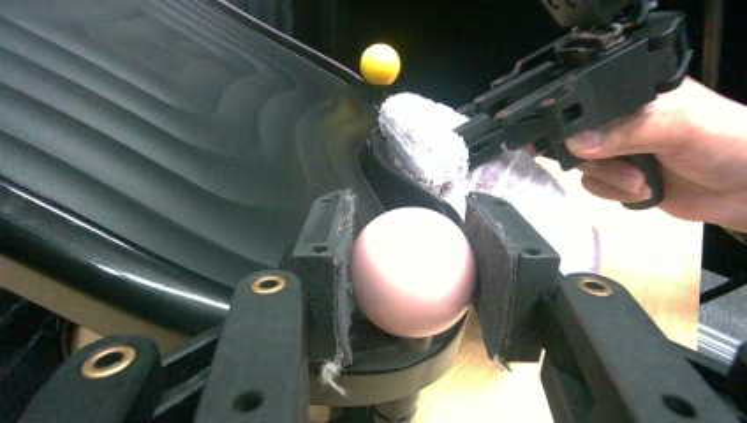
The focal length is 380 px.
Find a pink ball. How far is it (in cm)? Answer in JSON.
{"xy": [411, 256], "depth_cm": 9.1}
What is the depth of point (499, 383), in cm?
21.3
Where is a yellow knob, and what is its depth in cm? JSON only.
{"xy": [379, 59], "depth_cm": 28.0}
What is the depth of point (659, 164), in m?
0.212
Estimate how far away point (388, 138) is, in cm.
20.8
